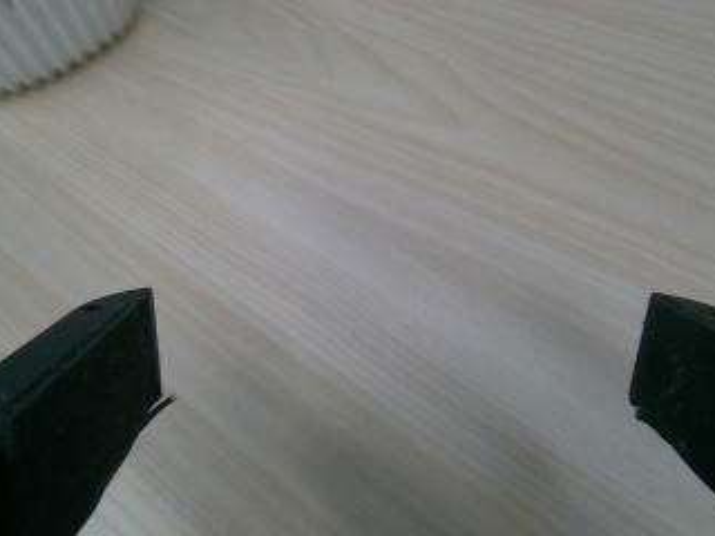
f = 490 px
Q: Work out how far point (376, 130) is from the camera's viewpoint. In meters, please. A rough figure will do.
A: Its depth is about 0.18 m.
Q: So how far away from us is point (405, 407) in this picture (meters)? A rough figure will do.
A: About 0.13 m.
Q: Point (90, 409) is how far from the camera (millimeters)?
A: The depth is 68 mm.
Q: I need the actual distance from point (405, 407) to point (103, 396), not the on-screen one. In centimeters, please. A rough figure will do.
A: About 8 cm, straight-line.
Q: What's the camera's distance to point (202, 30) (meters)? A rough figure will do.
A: The depth is 0.21 m.
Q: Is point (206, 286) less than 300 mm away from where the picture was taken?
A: yes
